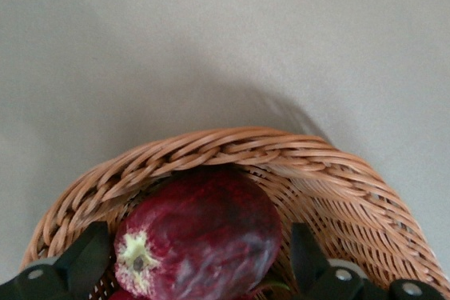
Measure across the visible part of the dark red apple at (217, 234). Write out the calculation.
Physical span: about 8.5 cm
Endpoints: (115, 238), (280, 233)
Apparent span = sqrt((280 - 115)^2 + (238 - 233)^2) = 165 px
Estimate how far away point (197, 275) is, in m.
0.142
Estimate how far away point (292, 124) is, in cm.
21.4
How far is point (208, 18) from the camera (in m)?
0.190
